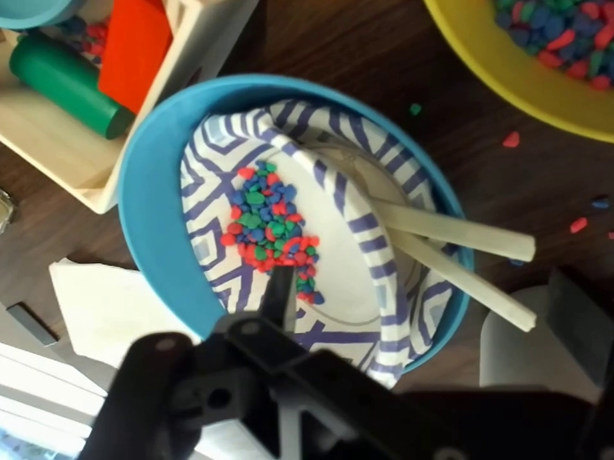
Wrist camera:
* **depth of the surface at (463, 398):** 9.1 cm
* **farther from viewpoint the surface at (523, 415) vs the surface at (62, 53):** the surface at (62, 53)
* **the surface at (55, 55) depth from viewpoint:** 25.7 cm
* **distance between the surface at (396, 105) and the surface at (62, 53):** 18.1 cm
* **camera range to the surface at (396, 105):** 23.4 cm
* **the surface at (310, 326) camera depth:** 27.0 cm
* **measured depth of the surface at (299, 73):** 24.1 cm
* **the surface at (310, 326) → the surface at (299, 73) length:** 13.9 cm
